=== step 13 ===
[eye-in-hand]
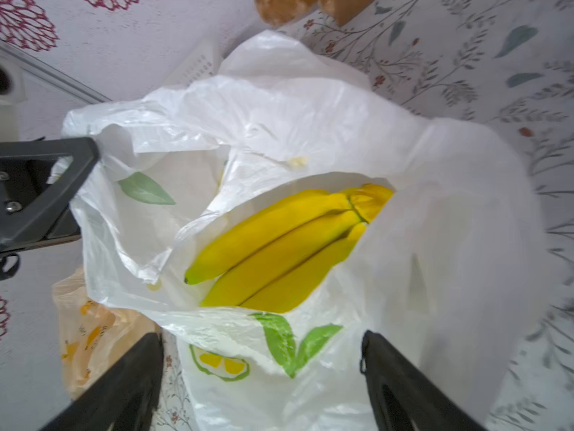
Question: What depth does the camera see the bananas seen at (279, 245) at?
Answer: About 8.5 in

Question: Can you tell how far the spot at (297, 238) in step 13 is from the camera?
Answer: About 8.5 in

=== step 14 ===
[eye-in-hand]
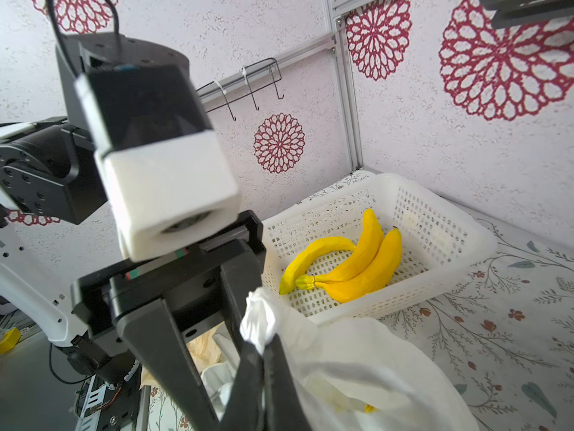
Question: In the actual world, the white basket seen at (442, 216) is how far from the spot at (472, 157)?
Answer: About 7.5 in

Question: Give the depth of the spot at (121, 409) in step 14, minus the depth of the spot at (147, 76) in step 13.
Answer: -8.0 in

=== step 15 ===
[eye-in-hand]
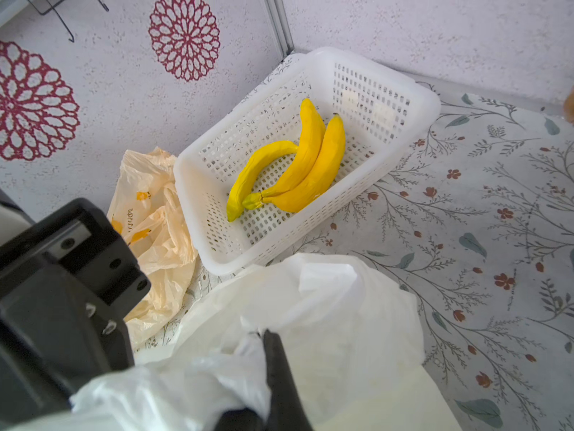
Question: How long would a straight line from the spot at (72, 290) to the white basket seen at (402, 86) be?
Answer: About 15.3 in

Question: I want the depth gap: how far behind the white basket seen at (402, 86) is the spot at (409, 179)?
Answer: About 2.0 in

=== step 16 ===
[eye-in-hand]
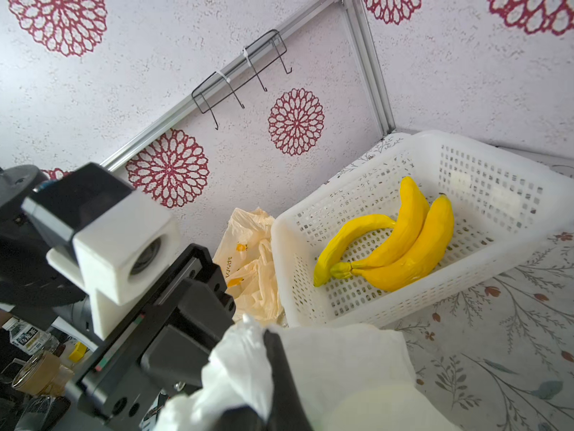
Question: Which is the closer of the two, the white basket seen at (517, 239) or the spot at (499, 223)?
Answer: The white basket seen at (517, 239)

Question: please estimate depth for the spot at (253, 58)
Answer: About 22.1 in

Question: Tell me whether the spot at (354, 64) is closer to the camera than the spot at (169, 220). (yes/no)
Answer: No

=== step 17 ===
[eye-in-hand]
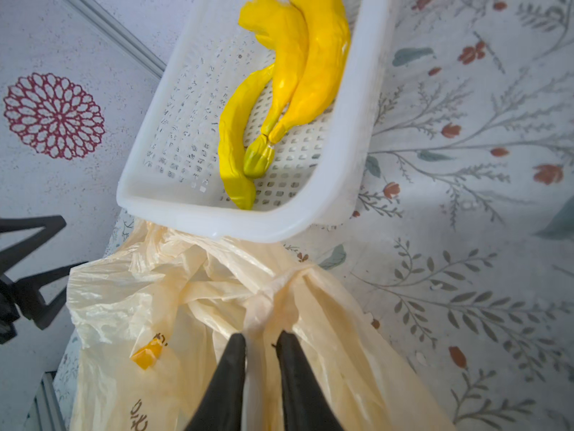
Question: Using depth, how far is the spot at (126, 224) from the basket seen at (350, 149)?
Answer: About 20.7 in

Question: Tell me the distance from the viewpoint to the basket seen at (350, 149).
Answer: About 3.9 in

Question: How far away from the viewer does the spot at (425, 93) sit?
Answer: About 7.9 in

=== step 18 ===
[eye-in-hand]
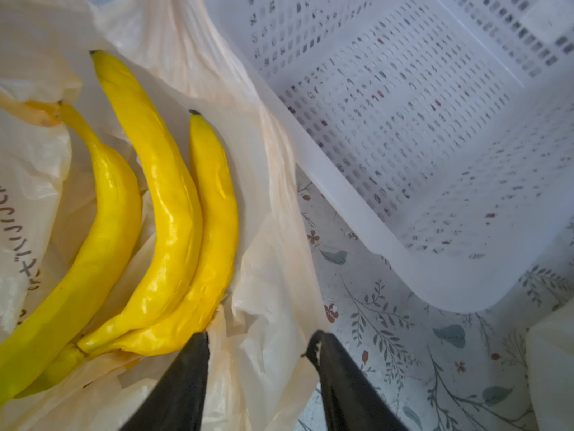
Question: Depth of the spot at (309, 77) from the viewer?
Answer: About 10.8 in

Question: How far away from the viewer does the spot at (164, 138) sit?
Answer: About 6.4 in

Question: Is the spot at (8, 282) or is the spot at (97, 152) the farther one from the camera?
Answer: The spot at (97, 152)

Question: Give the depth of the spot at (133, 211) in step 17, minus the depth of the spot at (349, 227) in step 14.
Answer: -15.3 in

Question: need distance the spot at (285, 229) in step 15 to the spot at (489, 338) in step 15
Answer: About 9.3 in

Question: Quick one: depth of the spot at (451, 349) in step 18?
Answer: About 9.9 in

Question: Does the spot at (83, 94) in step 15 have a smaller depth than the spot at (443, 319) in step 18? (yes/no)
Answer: No

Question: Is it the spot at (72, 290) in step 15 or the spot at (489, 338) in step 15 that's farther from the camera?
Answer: The spot at (489, 338) in step 15

